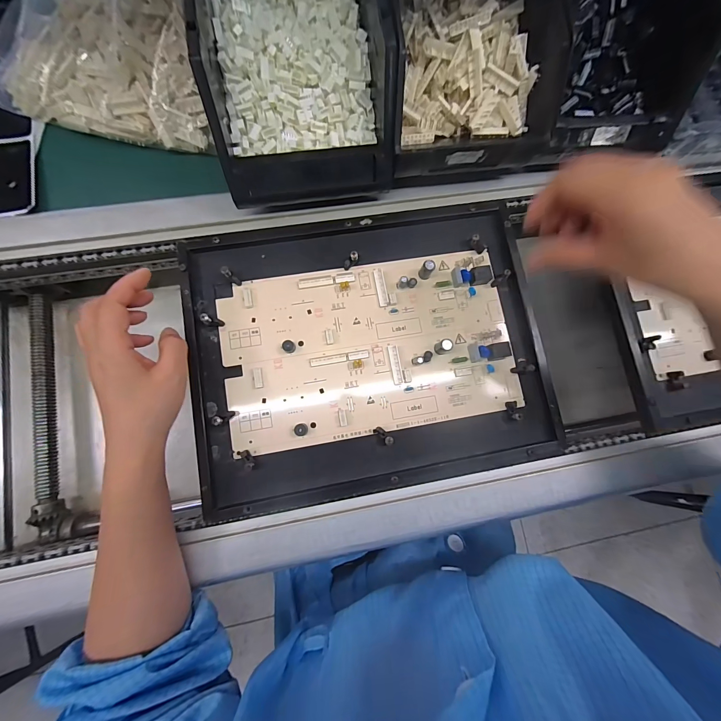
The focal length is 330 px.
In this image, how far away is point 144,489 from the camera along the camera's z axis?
24.1 centimetres

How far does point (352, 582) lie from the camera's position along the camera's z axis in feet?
1.263

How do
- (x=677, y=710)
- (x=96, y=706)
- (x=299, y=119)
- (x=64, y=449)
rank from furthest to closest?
(x=64, y=449)
(x=299, y=119)
(x=96, y=706)
(x=677, y=710)

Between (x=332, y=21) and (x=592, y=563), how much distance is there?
4.472 feet

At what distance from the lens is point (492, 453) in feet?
1.062

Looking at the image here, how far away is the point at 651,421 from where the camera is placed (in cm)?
33.3

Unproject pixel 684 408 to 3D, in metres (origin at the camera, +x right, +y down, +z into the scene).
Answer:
(0.337, 0.050, 0.339)

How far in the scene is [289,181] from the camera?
0.312m

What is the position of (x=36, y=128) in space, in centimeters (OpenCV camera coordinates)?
(-32.7, -23.4, 32.9)

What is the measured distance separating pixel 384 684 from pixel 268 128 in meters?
0.446

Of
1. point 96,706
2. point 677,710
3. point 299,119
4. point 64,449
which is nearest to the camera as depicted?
point 677,710

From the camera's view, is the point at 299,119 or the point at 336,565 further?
the point at 336,565

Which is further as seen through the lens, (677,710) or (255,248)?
(255,248)

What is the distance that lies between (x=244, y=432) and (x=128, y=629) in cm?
15.5

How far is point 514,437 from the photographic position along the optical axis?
0.324 meters

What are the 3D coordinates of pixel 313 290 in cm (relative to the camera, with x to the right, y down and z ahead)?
(-4.9, -7.3, 33.8)

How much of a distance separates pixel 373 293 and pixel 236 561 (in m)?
0.282

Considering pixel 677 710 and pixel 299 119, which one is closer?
pixel 677 710

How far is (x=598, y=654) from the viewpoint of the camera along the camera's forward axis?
0.192m

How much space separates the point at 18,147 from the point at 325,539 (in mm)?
488

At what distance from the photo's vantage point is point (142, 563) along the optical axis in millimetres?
237

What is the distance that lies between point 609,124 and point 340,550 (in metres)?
0.492

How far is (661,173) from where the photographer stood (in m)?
0.184
